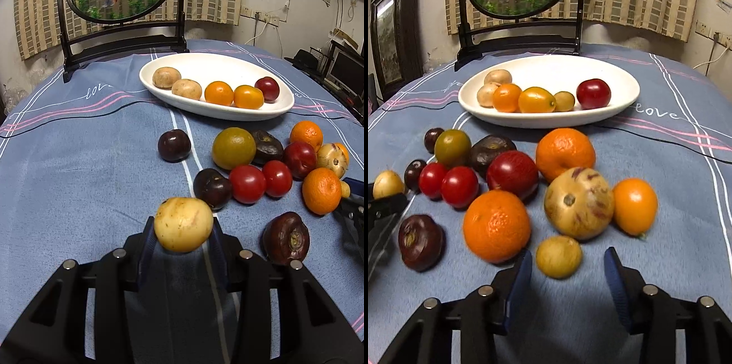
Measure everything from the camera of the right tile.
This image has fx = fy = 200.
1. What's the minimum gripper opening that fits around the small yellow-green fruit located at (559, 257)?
2.6 centimetres
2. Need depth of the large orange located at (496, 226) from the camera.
10.3 centimetres
